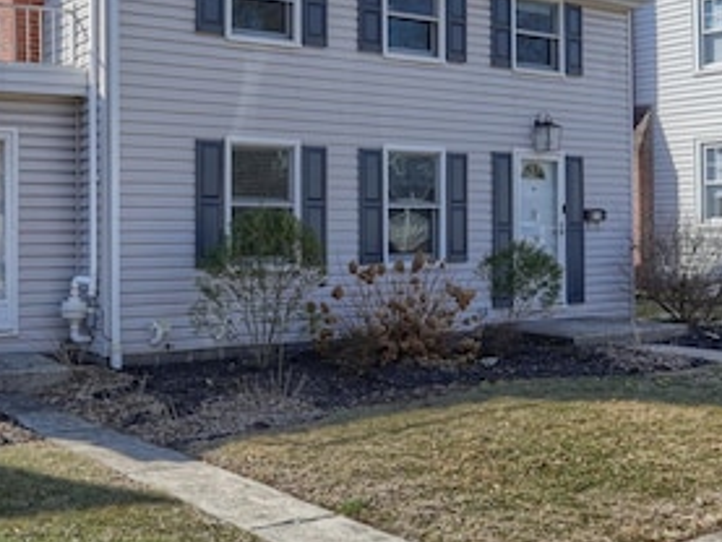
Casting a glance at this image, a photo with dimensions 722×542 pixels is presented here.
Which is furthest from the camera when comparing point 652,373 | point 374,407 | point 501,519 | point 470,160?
point 470,160

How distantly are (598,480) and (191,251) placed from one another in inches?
214

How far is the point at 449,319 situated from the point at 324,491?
224 inches

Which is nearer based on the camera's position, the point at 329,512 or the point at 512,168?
the point at 329,512

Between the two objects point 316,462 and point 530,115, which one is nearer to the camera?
point 316,462

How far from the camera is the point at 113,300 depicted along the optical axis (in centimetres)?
988

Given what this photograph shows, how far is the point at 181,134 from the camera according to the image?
10285mm

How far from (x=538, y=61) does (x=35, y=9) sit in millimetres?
6884

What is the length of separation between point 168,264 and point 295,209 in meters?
1.70

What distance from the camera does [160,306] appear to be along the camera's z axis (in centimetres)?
1032

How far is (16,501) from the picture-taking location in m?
5.24

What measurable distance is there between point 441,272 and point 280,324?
2.77m

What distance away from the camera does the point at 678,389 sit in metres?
9.55

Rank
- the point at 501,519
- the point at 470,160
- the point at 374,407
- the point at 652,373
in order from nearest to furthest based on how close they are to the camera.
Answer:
the point at 501,519 → the point at 374,407 → the point at 652,373 → the point at 470,160

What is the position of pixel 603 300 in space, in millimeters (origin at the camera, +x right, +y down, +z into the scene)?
(3257, 365, 14663)

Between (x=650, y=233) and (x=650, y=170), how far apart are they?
2823 millimetres

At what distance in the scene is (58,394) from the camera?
28.5 ft

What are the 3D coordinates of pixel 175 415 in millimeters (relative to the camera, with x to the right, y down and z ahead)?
(-1497, 1159, 8079)

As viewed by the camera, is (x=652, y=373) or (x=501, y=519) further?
(x=652, y=373)

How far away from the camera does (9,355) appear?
31.5ft

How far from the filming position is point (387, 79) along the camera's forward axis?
12.0 m

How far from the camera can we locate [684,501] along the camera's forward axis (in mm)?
5852

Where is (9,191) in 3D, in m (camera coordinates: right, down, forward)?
(-3.58, -0.79, 9.80)
